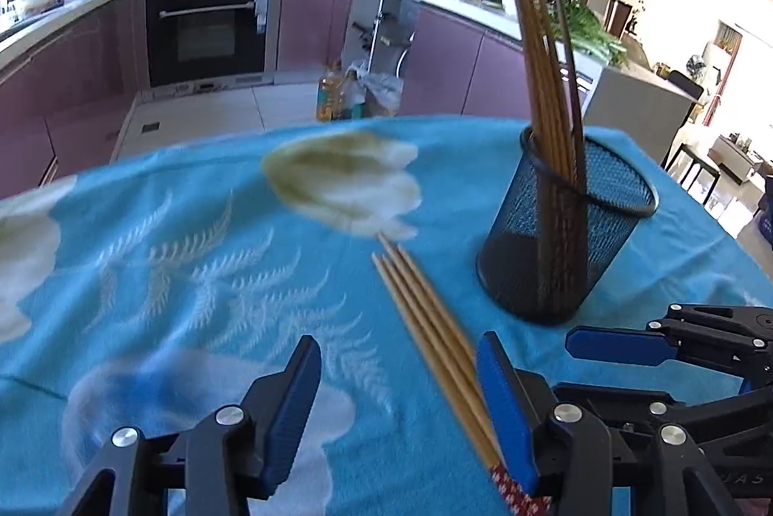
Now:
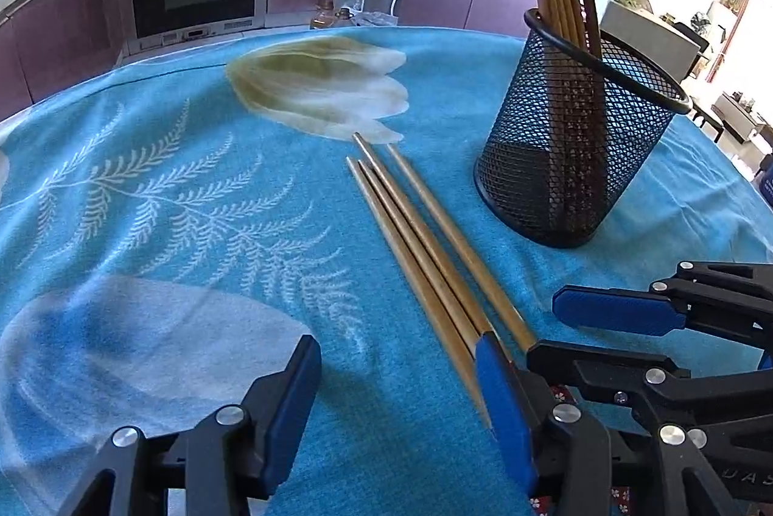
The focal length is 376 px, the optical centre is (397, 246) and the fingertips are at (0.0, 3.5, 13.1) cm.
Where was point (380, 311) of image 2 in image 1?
[403, 382]
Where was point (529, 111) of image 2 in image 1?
[521, 221]
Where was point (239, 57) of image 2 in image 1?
[273, 151]
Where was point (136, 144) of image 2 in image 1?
[188, 231]
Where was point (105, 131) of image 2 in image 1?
[157, 216]
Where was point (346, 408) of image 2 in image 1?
[377, 455]
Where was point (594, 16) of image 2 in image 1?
[579, 132]
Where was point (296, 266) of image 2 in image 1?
[336, 347]
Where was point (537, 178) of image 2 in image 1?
[528, 267]
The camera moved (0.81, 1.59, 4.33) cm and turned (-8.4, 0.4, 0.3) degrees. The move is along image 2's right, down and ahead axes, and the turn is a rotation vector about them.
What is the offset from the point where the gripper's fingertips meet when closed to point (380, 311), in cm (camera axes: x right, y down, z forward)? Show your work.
In image 1: (403, 382)
Lens distortion: small
With the camera's turn undone = (403, 382) rotated by (8.4, -0.4, -0.3) degrees = (401, 322)
Shift in x = 401 - 380 = 21 px
Pixels from centre = 401 - 397 = 4 px
Depth = (focal length * move right - pixels from centre * move ahead) / shift = (376 * 0.81 - 4 * 4.33) / 21 = (304.56 - 17.32) / 21 = 287.24 / 21 = 13.7 cm
Right of the camera = (x - centre x) * depth / focal length = (380 - 397) * 13.7 / 376 = -0.6 cm
Down from the camera = (y - centre y) * depth / focal length = (311 - 246) * 13.7 / 376 = 2.4 cm
Offset = (right, down, depth) - fingertips = (-0.6, 2.4, 13.7) - (0.0, 3.5, 13.1) = (-0.6, -1.1, 0.6) cm
Is that point where the fingertips would close? maybe
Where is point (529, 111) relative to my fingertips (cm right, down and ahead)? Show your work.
In image 1: (521, 221)
Lens distortion: too large to triangulate
Estimated depth ~ 15.0 cm
Right of the camera ~ 5.8 cm
Down from the camera ~ -5.9 cm
Offset = (right, down, depth) - fingertips = (5.8, -5.9, 15.0) - (0.0, 3.5, 13.1) = (5.8, -9.4, 1.9) cm
Is that point where the fingertips would close? no
